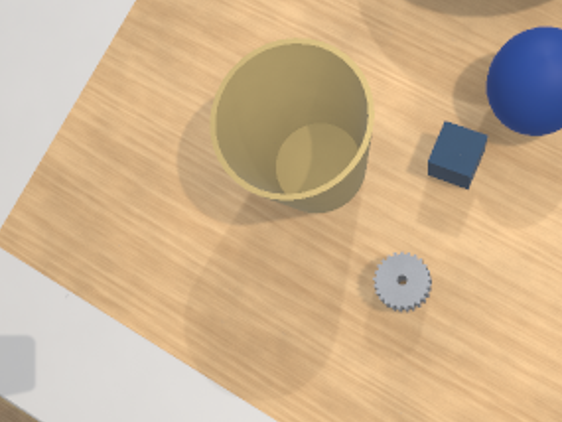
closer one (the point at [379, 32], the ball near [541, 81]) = The ball near [541, 81]
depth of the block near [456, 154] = 358 mm
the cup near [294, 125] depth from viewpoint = 403 mm
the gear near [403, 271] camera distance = 352 mm
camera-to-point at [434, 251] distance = 373 mm
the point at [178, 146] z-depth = 429 mm
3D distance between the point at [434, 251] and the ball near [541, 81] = 108 mm
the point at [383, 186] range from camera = 390 mm
